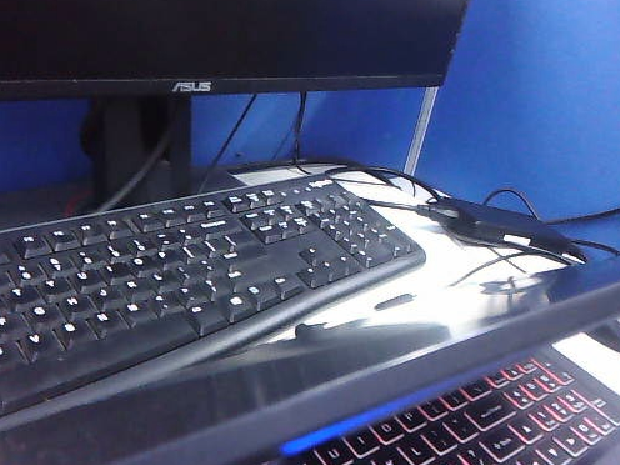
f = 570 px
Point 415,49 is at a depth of 21.4 in.
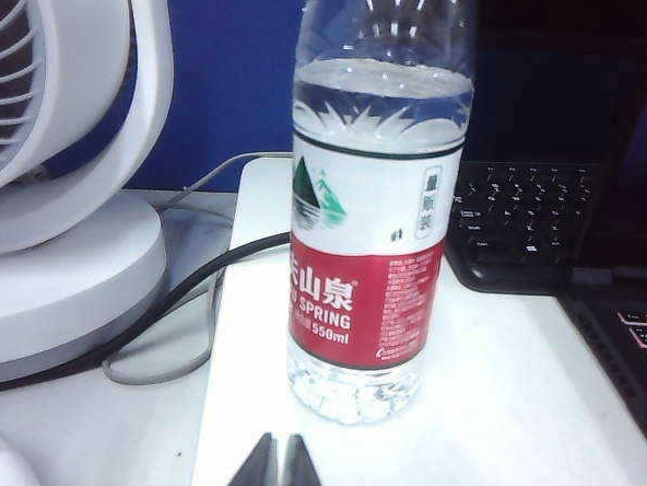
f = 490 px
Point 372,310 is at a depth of 7.4 in.
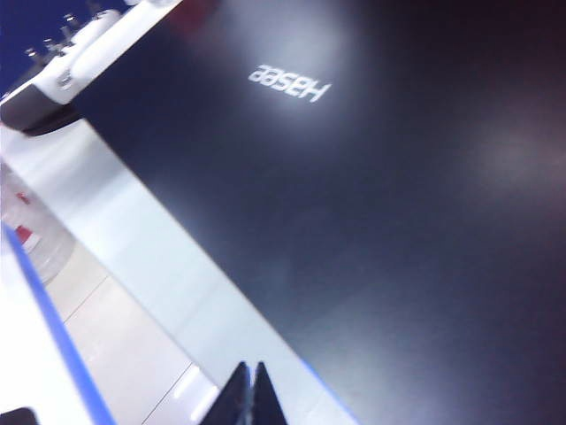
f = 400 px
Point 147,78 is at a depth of 9.5 in.
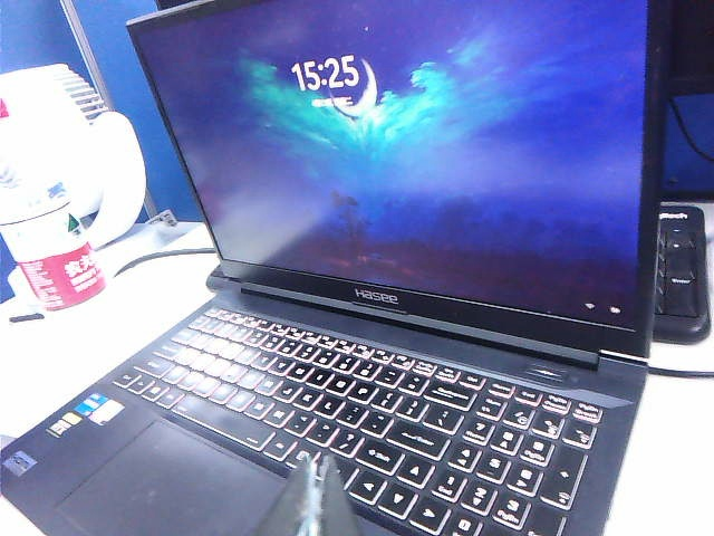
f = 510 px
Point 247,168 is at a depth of 15.0 in.
